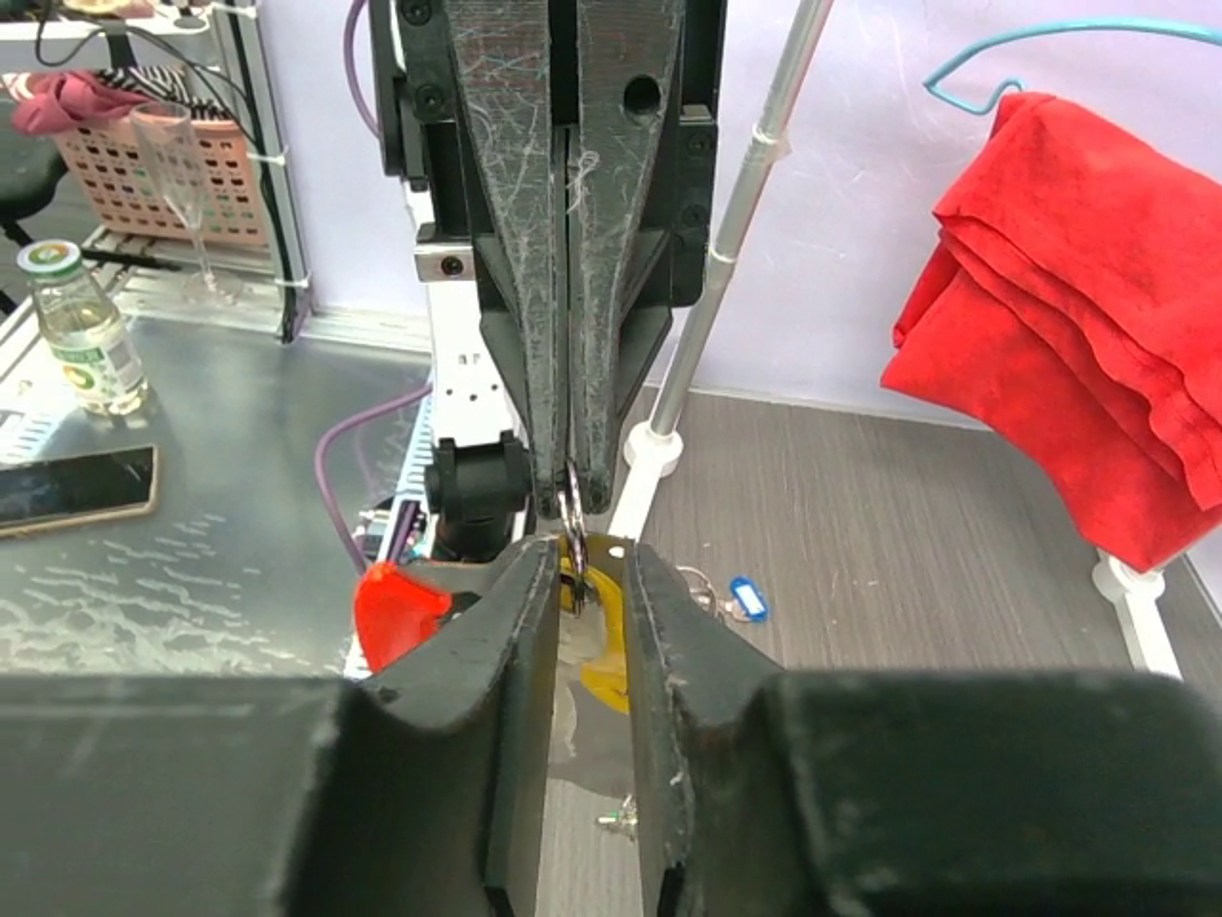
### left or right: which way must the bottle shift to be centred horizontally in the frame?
right

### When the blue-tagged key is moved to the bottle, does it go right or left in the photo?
left

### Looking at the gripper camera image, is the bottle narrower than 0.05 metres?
no

